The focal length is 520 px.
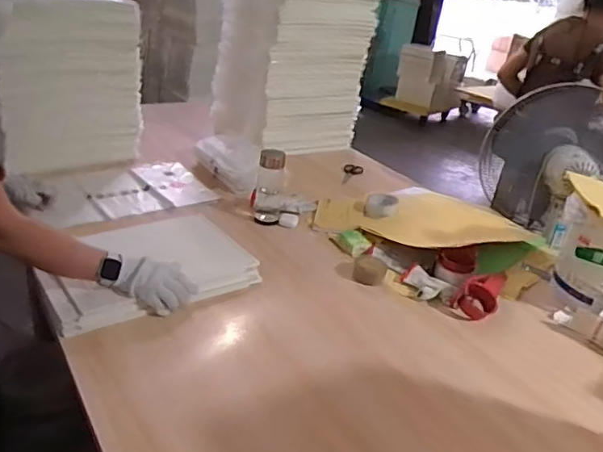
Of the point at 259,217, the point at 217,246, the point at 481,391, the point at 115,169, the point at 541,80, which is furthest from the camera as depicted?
the point at 541,80

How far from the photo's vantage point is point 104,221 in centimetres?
124.5

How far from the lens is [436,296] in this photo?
1.13 metres

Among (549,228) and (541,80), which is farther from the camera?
(541,80)

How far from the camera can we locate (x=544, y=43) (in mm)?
2277

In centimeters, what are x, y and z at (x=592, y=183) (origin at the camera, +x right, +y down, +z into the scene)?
(59.3, -8.6, 108.5)

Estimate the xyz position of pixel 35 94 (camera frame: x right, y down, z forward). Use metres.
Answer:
(-0.662, -0.328, 1.271)

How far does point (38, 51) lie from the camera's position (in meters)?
1.24

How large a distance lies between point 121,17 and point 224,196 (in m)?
0.54

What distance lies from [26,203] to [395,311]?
908 mm

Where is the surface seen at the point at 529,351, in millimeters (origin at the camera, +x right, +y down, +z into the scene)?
(439, 242, 1022)

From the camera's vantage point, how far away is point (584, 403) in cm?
87.6

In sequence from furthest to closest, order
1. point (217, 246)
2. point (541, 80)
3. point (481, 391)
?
point (541, 80), point (217, 246), point (481, 391)

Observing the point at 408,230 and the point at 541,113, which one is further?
the point at 541,113

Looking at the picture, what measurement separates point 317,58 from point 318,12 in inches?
5.65

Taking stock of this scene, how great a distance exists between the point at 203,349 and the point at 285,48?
1053 millimetres

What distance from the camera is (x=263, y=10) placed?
1.57m

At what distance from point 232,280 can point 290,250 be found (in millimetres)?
225

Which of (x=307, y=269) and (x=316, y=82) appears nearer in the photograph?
(x=307, y=269)

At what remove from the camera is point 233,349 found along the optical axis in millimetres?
887

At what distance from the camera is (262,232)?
131.8 cm

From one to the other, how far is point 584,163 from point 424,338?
0.72 metres

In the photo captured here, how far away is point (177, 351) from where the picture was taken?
35.10 inches
